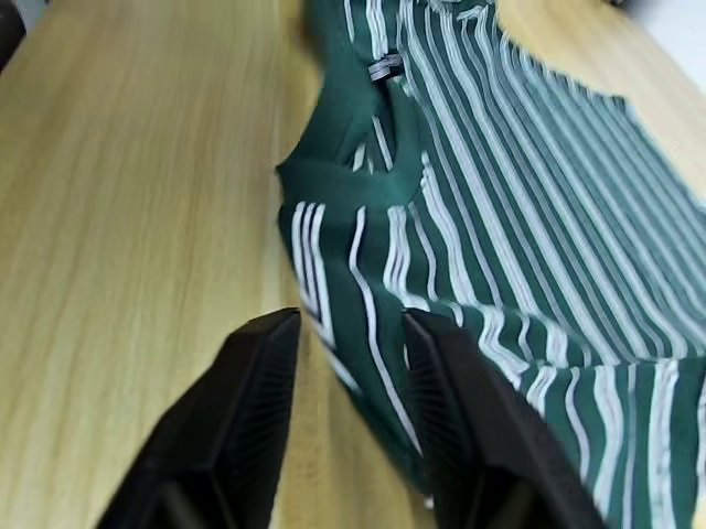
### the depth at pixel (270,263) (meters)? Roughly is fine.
0.14 meters

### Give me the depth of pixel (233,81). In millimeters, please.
190 millimeters

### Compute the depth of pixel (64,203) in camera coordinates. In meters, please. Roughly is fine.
0.13 meters

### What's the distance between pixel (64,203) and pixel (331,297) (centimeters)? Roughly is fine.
11 centimeters

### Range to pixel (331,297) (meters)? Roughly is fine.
0.14 meters

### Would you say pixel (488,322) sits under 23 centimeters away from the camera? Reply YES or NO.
YES

